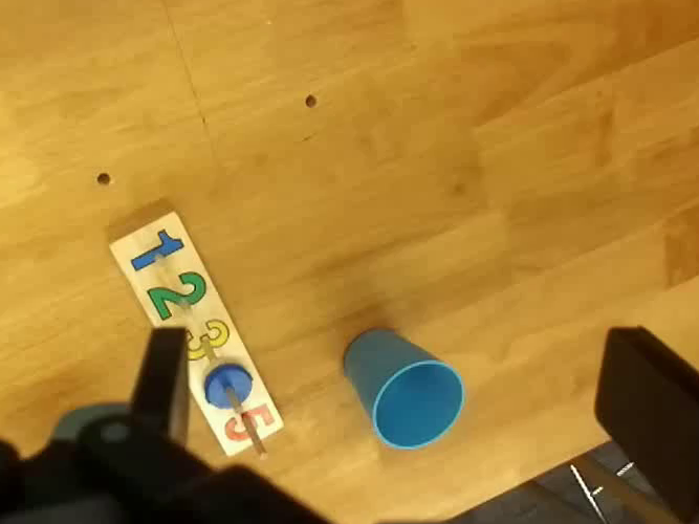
Q: quick q: point (160, 474) farther from cam than point (356, 149)?
(A) No
(B) Yes
A: A
Q: Roughly how far is the blue disc @ (224, 379) from the blue cup @ (392, 372) in the actual scene?
(A) 131 millimeters
(B) 87 millimeters
A: A
Q: I want to know how far the blue disc @ (224, 379) is from the camera.
(A) 591 millimeters
(B) 2180 millimeters
(C) 4186 millimeters
(D) 1136 millimeters
A: A
Q: What distance is the blue cup @ (392, 372) from the camera at?
(A) 567 millimeters
(B) 1178 millimeters
A: A
Q: Is point (626, 255) at a shallower depth than point (356, 374)?
(A) No
(B) Yes
A: A
Q: Guess how far point (311, 302) is from the lens.
(A) 74 millimeters
(B) 149 millimeters
(C) 611 millimeters
(D) 302 millimeters
A: C
Q: Determine whether point (259, 253) is located at a distance greater than 1400 millimeters from the camera.
(A) No
(B) Yes
A: A
Q: how far apart point (626, 255) and point (311, 302)
(A) 146 millimeters
(B) 296 millimeters
A: B
